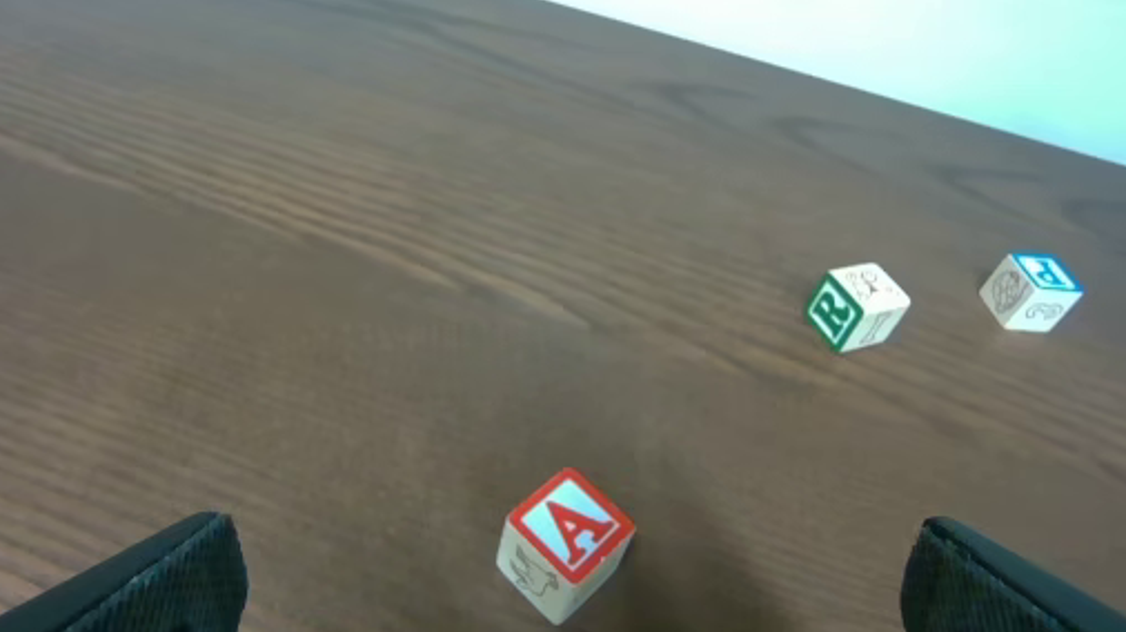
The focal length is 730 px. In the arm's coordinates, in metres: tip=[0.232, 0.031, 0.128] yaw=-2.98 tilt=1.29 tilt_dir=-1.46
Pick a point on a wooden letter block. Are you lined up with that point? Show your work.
Wooden letter block: at (1031, 290)
Spot straight below the gripper: below the picture
Offset right in the picture ≈ 0.260 m
Offset up in the picture ≈ 0.225 m
Picture right, in the arm's axes = (cos(yaw), sin(yaw)) = (cos(-2.98), sin(-2.98)) = (-0.987, -0.161)
Picture up, in the arm's axes = (-sin(yaw), cos(yaw)) = (0.161, -0.987)
Move = offset right · picture right + offset up · picture up = 0.260 · (-0.987, -0.161) + 0.225 · (0.161, -0.987) = (-0.220, -0.264) m
New position = tip + move = (0.232, 0.031) + (-0.220, -0.264) = (0.012, -0.233) m
Distance to move = √((-0.220)² + (-0.264)²) = 0.344 m
Lined up (within 0.02 m)? 0.344 ≥ 0.02, so no
